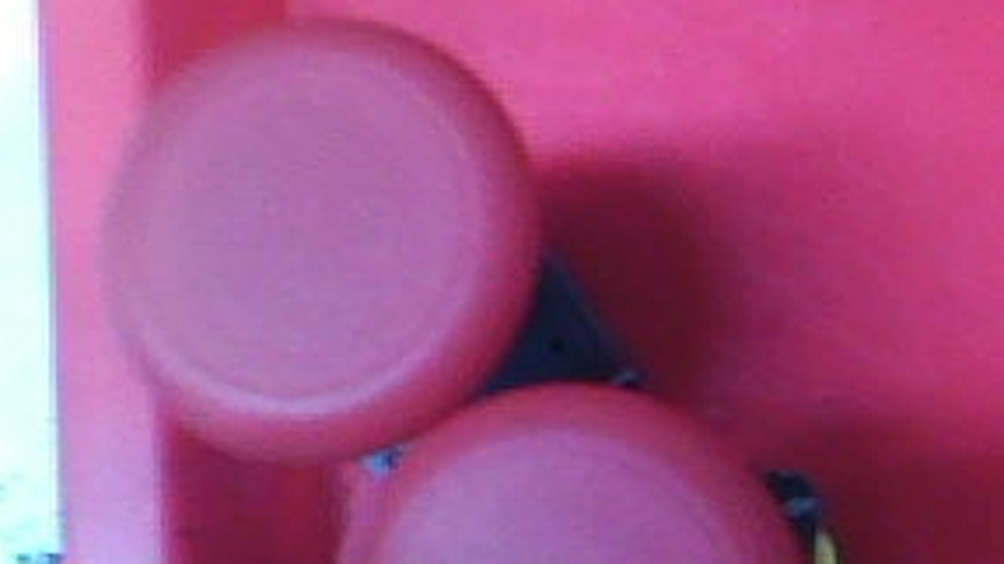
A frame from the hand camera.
Teleop here, how wide is the red button seen at (320,229) so I can set the jaws? Roughly is fine. Spell it out. four centimetres
depth of the red button seen at (320,229)
Roughly is fine. Spell it out. fourteen centimetres
